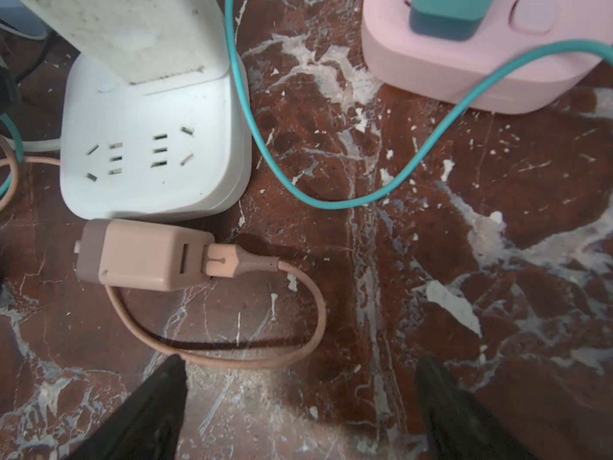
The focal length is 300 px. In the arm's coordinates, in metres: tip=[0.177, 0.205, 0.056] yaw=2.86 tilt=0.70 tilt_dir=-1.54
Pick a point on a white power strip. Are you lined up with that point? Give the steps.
White power strip: pixel (156, 153)
Where the gripper would land if lowered vertically: (313, 342)
Gap right in the image ≈ -0.073 m
Gap up in the image ≈ 0.081 m
Image right, in the arm's axes = (cos(yaw), sin(yaw)) = (cos(2.86), sin(2.86)) = (-0.961, 0.278)
Image up, in the arm's axes = (-sin(yaw), cos(yaw)) = (-0.278, -0.961)
Move = gap right * image right + gap up * image up = -0.073 * (-0.961, 0.278) + 0.081 * (-0.278, -0.961) = (0.048, -0.098) m
Target = tip + move = (0.177, 0.205) + (0.048, -0.098) = (0.225, 0.107) m
Distance to move = sqrt(0.048^2 + (-0.098)^2) = 0.109 m
Lined up (within 0.02 m)? 0.109 >= 0.02, so no
